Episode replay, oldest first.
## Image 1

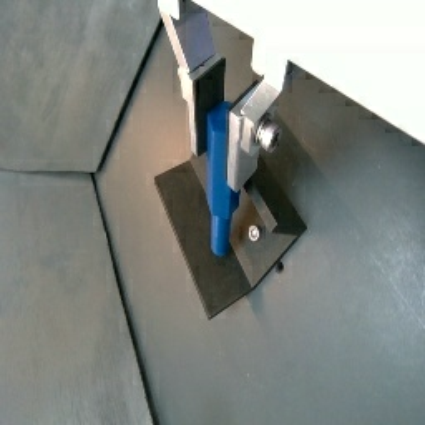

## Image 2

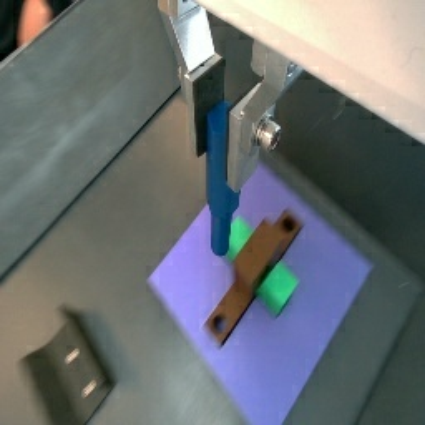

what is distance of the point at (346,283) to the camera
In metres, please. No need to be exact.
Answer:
0.36 m.
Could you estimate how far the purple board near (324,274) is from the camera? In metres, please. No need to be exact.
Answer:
0.37 m.
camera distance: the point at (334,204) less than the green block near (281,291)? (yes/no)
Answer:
No.
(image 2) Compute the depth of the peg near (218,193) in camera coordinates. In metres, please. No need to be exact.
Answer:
0.15 m.
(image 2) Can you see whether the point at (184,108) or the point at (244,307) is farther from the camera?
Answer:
The point at (184,108).
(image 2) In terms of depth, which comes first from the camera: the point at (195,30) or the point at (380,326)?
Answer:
The point at (195,30).
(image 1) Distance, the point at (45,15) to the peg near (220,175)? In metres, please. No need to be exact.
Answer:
0.34 m.
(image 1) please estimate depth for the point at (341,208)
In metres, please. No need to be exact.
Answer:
0.18 m.
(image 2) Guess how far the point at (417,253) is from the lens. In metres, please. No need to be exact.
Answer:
0.38 m.
